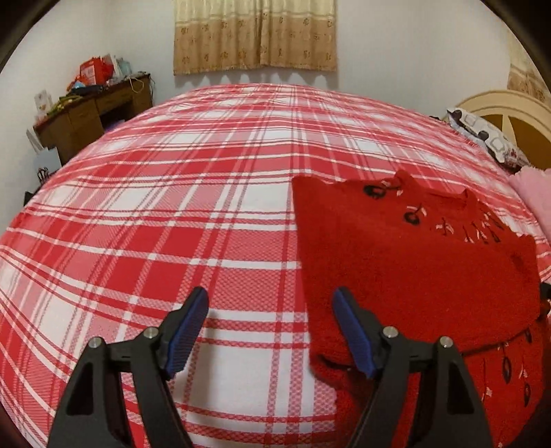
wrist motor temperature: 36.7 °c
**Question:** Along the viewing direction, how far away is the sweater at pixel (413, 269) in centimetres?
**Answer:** Approximately 12.0 cm.

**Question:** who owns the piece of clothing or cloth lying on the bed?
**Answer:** i can't tell who owns it from a photo.

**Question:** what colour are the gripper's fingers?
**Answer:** black

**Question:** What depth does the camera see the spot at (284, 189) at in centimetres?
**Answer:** The camera is 19.1 cm from the spot at (284, 189).

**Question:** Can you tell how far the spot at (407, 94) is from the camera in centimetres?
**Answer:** Close to 121.9 cm.

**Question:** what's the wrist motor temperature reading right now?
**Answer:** the wrist motor is reading 36.7 °c.

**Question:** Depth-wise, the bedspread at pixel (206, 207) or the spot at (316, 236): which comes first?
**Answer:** I'd say the spot at (316, 236).

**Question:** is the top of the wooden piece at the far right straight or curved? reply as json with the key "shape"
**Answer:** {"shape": "curved"}

